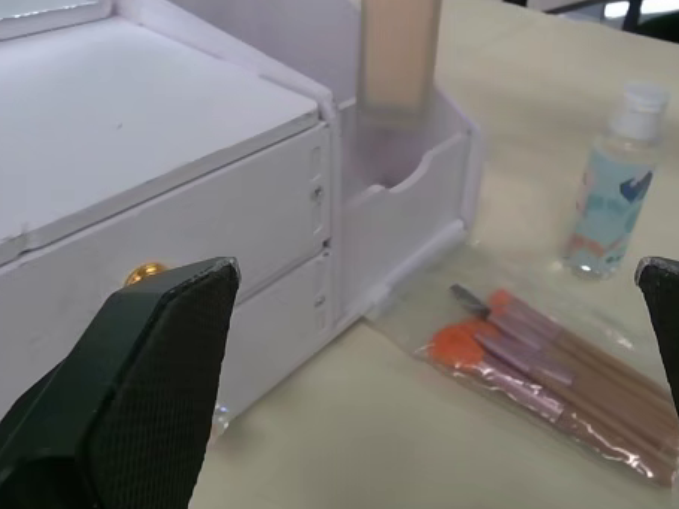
closest to cam between point (469, 341) and point (642, 279)?
=> Point (642, 279).
closest to cam between point (670, 457) and point (132, 227)?
=> Point (132, 227).
closest to cam between point (12, 51) and point (412, 267)?
=> Point (12, 51).
From where this photo was taken, how far away is point (554, 372) (centimetres)?
=> 25.8 cm.
Estimate the true distance between point (412, 267) and point (132, 227). Give it in centimetres.
=> 16.5 cm.
How distant is point (469, 341) from point (554, 372) (centimetres)?
=> 4.0 cm.
